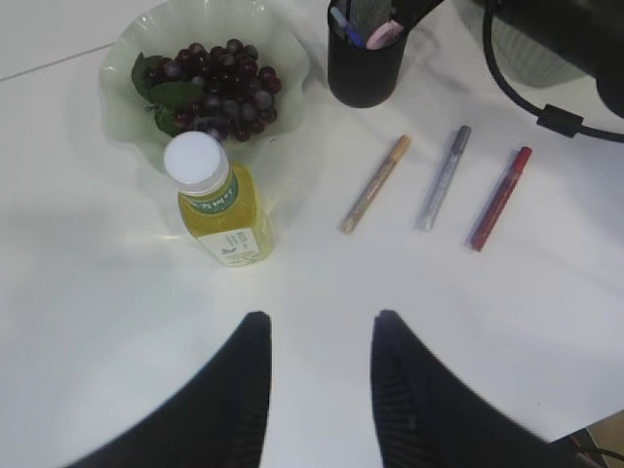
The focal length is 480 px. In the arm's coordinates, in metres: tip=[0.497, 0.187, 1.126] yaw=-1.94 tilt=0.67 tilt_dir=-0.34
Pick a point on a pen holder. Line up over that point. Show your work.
Pen holder: at (363, 75)
Going straight down, the gripper lands at: (322, 362)
Gap right in the image ≈ 0.041 m
Gap up in the image ≈ 0.280 m
Image right, in the arm's axes = (cos(yaw), sin(yaw)) = (cos(-1.94), sin(-1.94)) = (-0.361, -0.933)
Image up, in the arm's axes = (-sin(yaw), cos(yaw)) = (0.933, -0.361)
Move = gap right × image right + gap up × image up = 0.041 × (-0.361, -0.933) + 0.280 × (0.933, -0.361) = (0.246, -0.139) m
Target = tip + move = (0.497, 0.187) + (0.246, -0.139) = (0.743, 0.048) m
Distance to move = √(0.246² + (-0.139)²) = 0.283 m
Lined up before the move (within 0.02 m)? 0.283 ≥ 0.02, so no
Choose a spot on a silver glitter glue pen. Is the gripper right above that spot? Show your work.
Silver glitter glue pen: at (436, 199)
Going straight down, the gripper lands at: (322, 362)
Gap right in the image ≈ 0.119 m
Gap up in the image ≈ 0.166 m
Image right, in the arm's axes = (cos(yaw), sin(yaw)) = (cos(-1.94), sin(-1.94)) = (-0.361, -0.933)
Image up, in the arm's axes = (-sin(yaw), cos(yaw)) = (0.933, -0.361)
Move = gap right × image right + gap up × image up = 0.119 × (-0.361, -0.933) + 0.166 × (0.933, -0.361) = (0.112, -0.171) m
Target = tip + move = (0.497, 0.187) + (0.112, -0.171) = (0.609, 0.016) m
Distance to move = √(0.112² + (-0.171)²) = 0.204 m
Lined up (within 0.02 m)? 0.204 ≥ 0.02, so no
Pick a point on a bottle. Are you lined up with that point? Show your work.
Bottle: at (221, 214)
Going straight down, the gripper lands at: (322, 362)
Gap right in the image ≈ -0.076 m
Gap up in the image ≈ 0.105 m
Image right, in the arm's axes = (cos(yaw), sin(yaw)) = (cos(-1.94), sin(-1.94)) = (-0.361, -0.933)
Image up, in the arm's axes = (-sin(yaw), cos(yaw)) = (0.933, -0.361)
Move = gap right × image right + gap up × image up = -0.076 × (-0.361, -0.933) + 0.105 × (0.933, -0.361) = (0.125, 0.033) m
Target = tip + move = (0.497, 0.187) + (0.125, 0.033) = (0.622, 0.220) m
Distance to move = √(0.125² + 0.033²) = 0.129 m
Lined up (within 0.02 m)? 0.129 ≥ 0.02, so no
